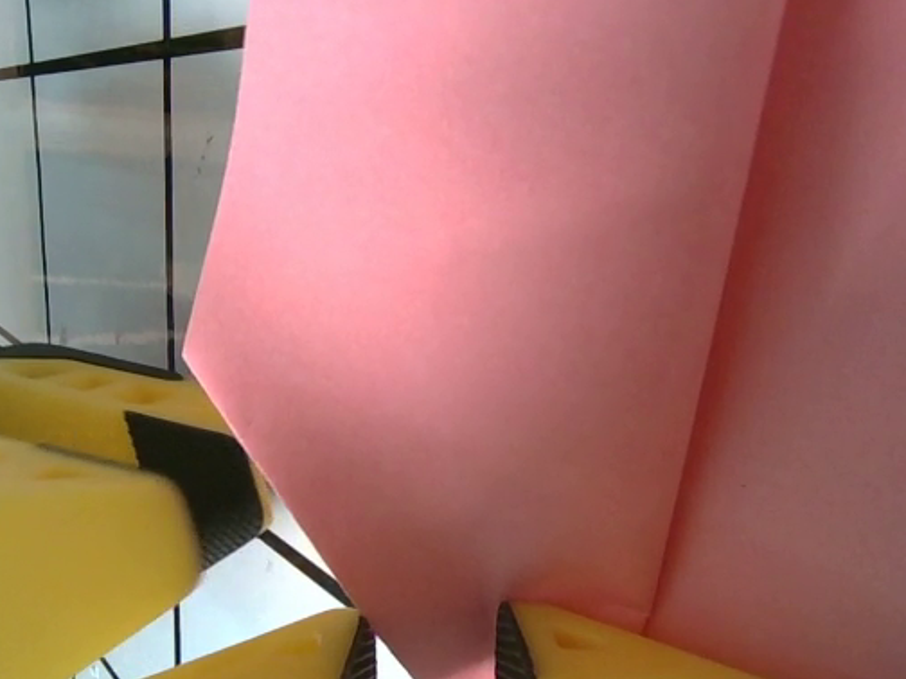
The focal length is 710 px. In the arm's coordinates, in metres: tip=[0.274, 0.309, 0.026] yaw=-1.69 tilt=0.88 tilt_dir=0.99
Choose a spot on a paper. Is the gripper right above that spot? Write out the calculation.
Paper: pixel (531, 266)
Where the gripper would land: (456, 634)
Gap right in the image ≈ 0.015 m
Gap up in the image ≈ 0.048 m
Image right, in the arm's axes = (cos(yaw), sin(yaw)) = (cos(-1.69), sin(-1.69)) = (-0.119, -0.993)
Image up, in the arm's axes = (-sin(yaw), cos(yaw)) = (0.993, -0.119)
Move = gap right · image right + gap up · image up = 0.015 · (-0.119, -0.993) + 0.048 · (0.993, -0.119) = (0.046, -0.021) m
Goal = tip + move = (0.274, 0.309) + (0.046, -0.021) = (0.320, 0.288) m
Length of the move = √(0.046² + (-0.021)²) = 0.051 m
Lined up (within 0.02 m)? 0.051 ≥ 0.02, so no
